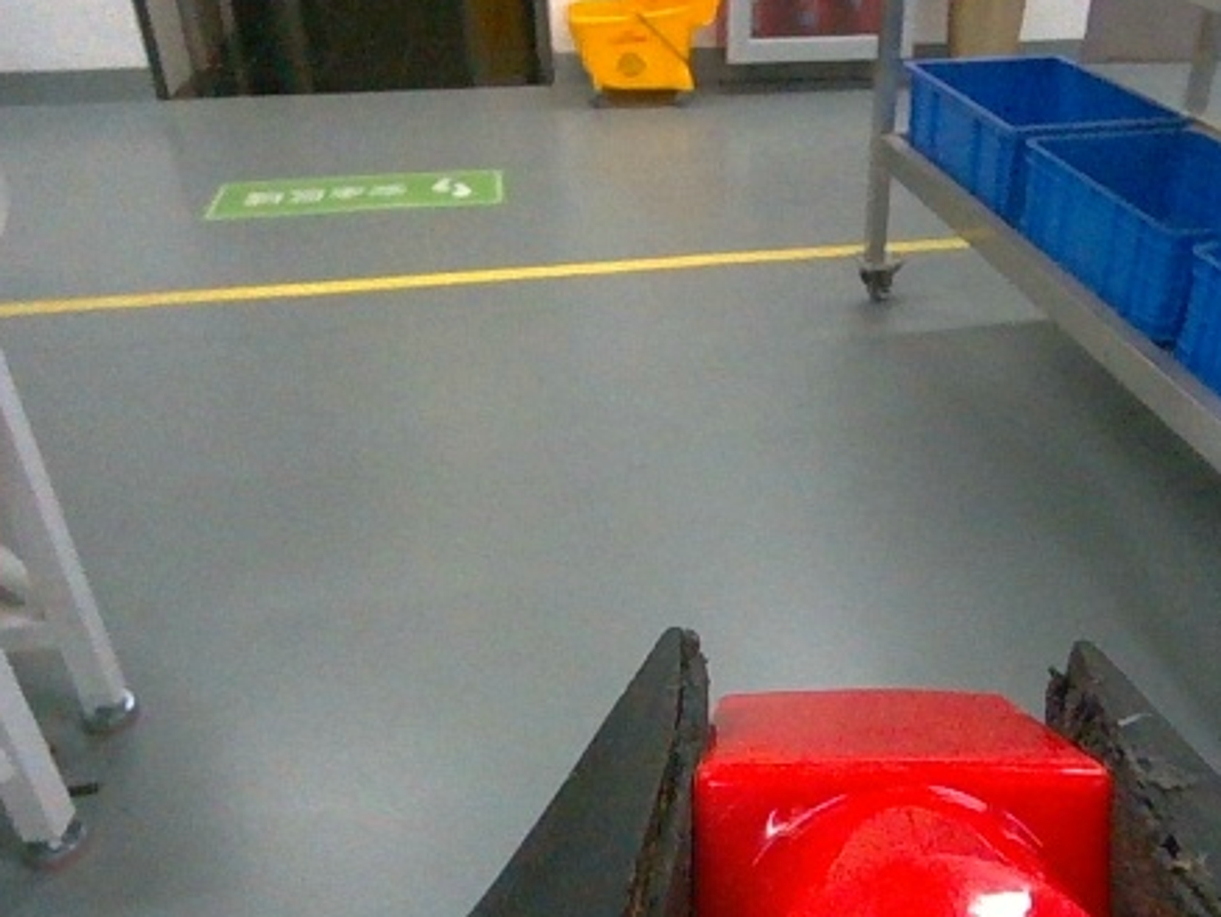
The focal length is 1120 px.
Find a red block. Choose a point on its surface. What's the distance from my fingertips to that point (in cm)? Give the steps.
Where the fingertips would meet: at (862, 687), depth ≈ 10.1 cm
Red block: at (899, 840), depth ≈ 7.4 cm
Ahead = object depth - fingertip depth = 7.4 - 10.1 = -2.7 cm
Right of the fingertips ≈ 0.0 cm
Down from the fingertips ≈ 0.4 cm
Straight-line distance = sqrt(ahead^2 + right^2 + down^2) = sqrt((-2.7)^2 + 0.0^2 + 0.4^2) = 2.7 cm
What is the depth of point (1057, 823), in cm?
8.3
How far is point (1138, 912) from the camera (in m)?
0.080
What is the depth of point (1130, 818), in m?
0.080
